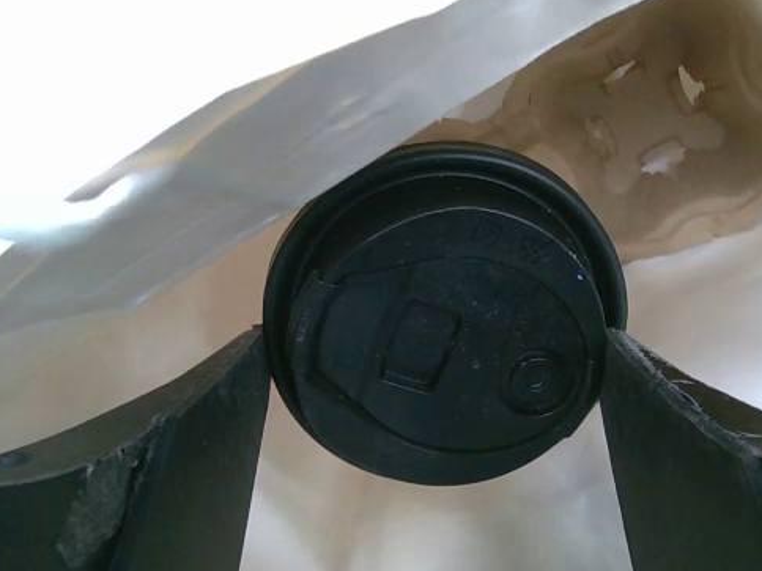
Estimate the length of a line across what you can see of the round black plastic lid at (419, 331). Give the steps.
True size ≈ 8.6 cm
Edges: (291, 412), (597, 221)
Apparent size = √((597 − 291)² + (412 − 221)²) = 361 px
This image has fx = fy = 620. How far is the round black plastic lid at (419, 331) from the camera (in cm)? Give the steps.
Distance = focal length × true size ÷ apparent size = 620 × 8.6 ÷ 361 = 14.8 cm
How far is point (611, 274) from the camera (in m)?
0.15
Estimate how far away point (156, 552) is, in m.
0.09
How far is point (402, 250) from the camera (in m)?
0.13
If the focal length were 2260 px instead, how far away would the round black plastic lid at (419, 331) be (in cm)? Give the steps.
Distance = focal length × true size ÷ apparent size = 2260 × 8.6 ÷ 361 = 53.8 cm
